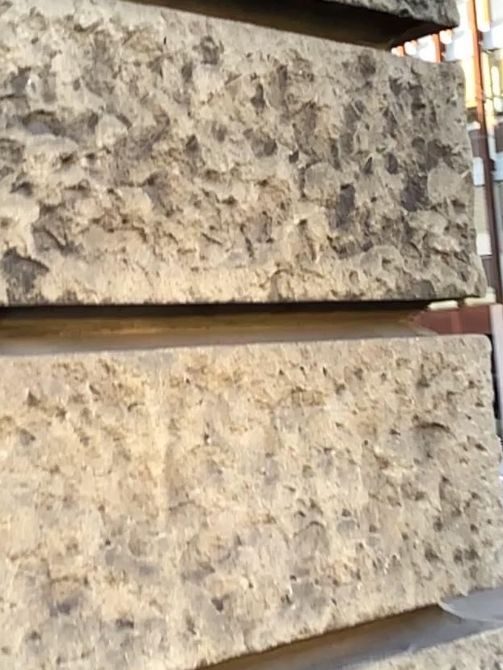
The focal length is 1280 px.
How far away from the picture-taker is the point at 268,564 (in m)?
1.93

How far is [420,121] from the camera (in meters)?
2.26

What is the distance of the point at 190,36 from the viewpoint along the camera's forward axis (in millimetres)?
1901

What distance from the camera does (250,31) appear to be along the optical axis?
6.55 ft

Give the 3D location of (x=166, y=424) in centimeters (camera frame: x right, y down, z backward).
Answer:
(-12, 13, -181)

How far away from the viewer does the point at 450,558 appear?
2.26m

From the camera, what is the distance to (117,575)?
1.74 metres

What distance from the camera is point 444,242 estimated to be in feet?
7.41

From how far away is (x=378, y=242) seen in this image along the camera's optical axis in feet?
7.05

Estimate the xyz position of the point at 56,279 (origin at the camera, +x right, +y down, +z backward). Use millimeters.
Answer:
(-259, -74, -1705)

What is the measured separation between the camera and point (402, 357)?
2162mm

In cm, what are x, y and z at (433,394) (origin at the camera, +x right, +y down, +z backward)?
(31, 10, -221)
